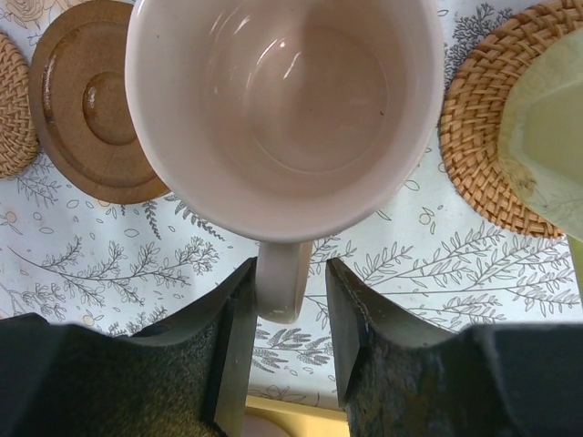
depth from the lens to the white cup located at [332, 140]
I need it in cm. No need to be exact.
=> approximately 17 centimetres
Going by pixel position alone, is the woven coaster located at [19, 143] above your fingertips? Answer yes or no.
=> yes
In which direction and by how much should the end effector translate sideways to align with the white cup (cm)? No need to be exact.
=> 2 centimetres right
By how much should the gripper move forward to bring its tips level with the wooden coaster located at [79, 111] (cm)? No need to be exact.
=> approximately 10 centimetres
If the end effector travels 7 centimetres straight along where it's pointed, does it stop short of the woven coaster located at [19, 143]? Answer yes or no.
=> yes
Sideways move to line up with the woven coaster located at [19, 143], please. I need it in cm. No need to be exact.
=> 17 centimetres left
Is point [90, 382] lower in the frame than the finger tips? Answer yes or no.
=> yes
